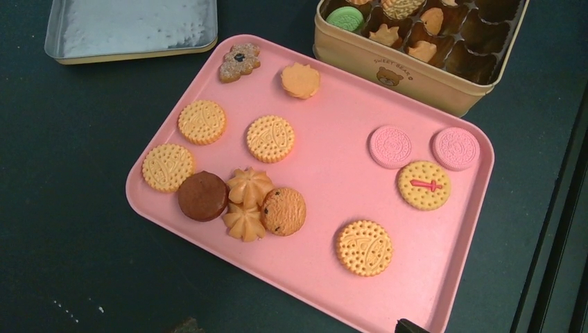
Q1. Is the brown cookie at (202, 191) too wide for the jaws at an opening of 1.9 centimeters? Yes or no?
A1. yes

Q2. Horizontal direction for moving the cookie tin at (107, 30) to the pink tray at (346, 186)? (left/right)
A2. right

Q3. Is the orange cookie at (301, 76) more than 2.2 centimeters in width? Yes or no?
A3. yes

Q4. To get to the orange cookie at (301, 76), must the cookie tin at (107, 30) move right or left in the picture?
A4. right

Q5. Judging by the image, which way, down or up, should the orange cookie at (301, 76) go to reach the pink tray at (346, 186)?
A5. down

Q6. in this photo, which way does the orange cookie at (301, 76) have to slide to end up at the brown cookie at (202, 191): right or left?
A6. left

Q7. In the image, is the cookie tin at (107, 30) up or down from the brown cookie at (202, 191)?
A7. up

